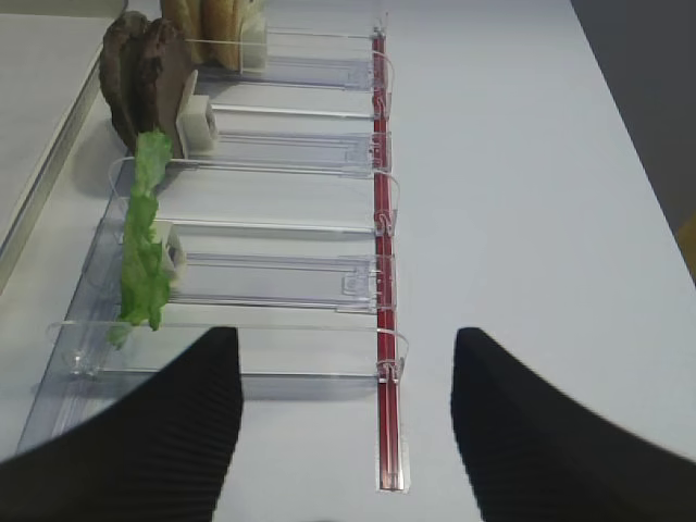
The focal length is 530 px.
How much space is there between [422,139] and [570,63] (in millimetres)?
180

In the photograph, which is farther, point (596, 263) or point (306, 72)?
point (306, 72)

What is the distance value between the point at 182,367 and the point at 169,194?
0.297 metres

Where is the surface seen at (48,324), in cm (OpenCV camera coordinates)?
(-17.4, 4.6, 30.7)

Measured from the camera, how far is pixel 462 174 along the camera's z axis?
396 mm

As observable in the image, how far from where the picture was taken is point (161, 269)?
0.235m

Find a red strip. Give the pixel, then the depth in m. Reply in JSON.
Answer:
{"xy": [381, 218], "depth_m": 0.367}

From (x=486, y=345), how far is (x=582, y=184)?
1.081ft

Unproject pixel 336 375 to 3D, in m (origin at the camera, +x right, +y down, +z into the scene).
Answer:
(-0.008, 0.073, 0.297)

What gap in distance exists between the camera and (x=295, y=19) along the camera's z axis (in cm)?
50.5

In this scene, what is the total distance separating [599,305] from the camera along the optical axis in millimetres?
334

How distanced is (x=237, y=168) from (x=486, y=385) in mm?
320

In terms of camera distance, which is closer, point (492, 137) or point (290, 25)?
point (492, 137)

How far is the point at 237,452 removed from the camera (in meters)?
0.270

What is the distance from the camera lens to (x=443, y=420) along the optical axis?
286mm

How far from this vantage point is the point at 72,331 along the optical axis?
12.03 inches

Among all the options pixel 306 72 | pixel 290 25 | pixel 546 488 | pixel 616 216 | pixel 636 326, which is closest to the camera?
pixel 546 488

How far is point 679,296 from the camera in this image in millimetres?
341
